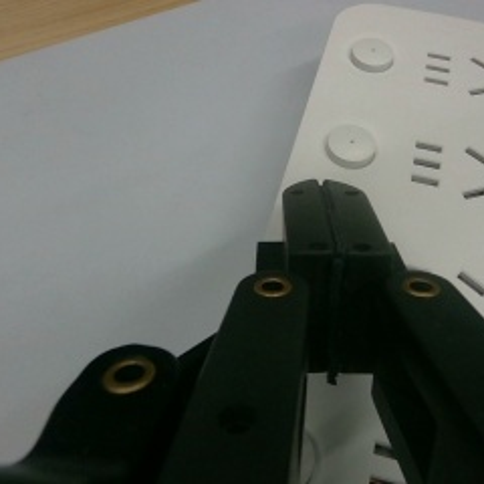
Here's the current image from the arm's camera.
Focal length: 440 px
The width of the round button seen at (351, 146) is 1.4 cm.
